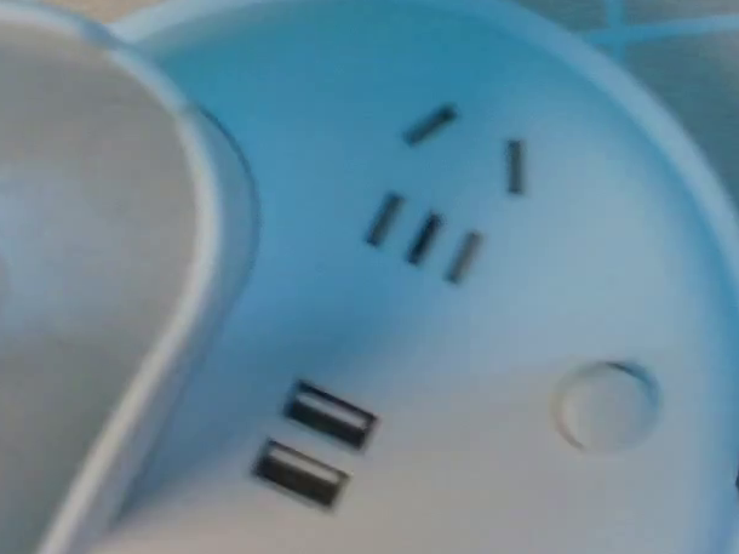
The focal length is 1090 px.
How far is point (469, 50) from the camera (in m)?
0.150
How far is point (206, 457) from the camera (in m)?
0.148
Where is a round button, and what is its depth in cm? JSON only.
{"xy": [605, 407], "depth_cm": 15.2}
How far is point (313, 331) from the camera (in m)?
0.149
